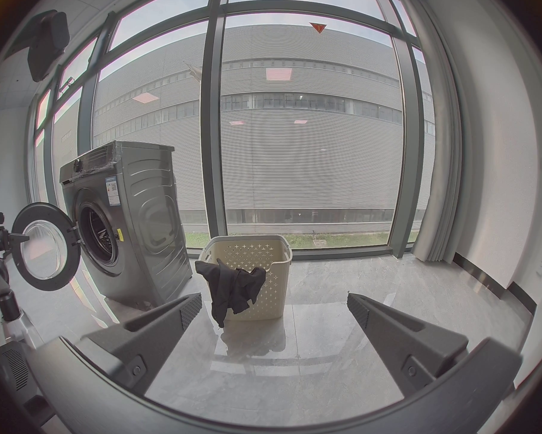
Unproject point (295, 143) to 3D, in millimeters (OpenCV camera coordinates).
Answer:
(166, -498, 992)

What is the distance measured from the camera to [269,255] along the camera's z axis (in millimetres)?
824

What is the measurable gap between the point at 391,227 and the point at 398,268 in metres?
0.38

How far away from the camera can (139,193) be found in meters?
0.52

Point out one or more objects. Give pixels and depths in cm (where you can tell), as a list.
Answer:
- basket (274, 289): 61.2 cm
- curtain (447, 167)

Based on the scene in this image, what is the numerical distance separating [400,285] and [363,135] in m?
1.08

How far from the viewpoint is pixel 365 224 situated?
1.18m

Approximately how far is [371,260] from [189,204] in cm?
152.3

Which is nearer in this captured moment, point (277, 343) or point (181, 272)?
point (277, 343)

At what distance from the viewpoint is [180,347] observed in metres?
0.49

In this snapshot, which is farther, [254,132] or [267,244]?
[254,132]

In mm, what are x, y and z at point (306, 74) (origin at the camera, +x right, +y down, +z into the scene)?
(247, -982, 819)

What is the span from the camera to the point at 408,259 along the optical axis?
1061 millimetres

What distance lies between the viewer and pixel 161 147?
0.65 metres

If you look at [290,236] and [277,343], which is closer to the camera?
[277,343]

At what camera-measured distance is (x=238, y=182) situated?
1081 mm

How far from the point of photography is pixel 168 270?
0.71 m

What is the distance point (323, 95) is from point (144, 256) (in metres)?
1.40
